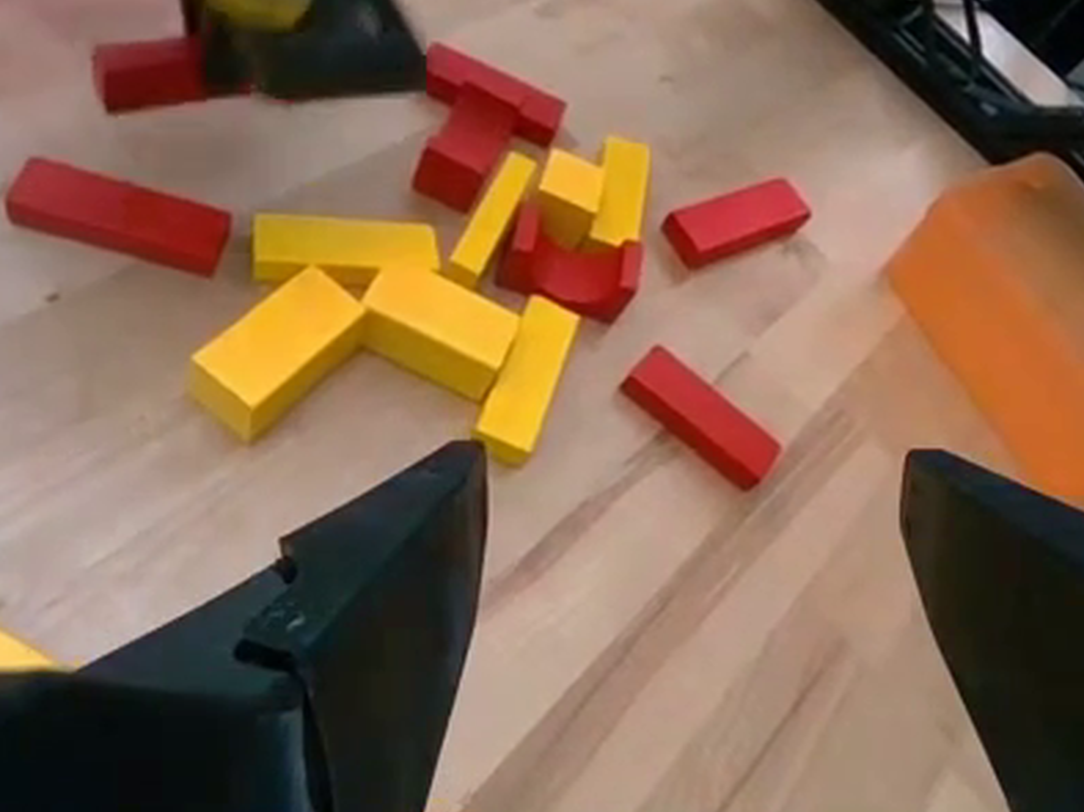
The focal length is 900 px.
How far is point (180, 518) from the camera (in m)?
0.31
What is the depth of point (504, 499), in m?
0.36
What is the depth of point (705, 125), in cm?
53.0
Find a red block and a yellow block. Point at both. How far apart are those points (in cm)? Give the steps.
Red block: at (92, 207), depth ≈ 33.8 cm
Yellow block: at (262, 361), depth ≈ 32.0 cm
Offset across the image ≈ 9.3 cm
Depth offset = 33.8 - 32.0 = 1.8 cm
Straight-line distance = √(offset across the image² + depth offset²) = √(9.3² + 1.8²) = 9.5 cm
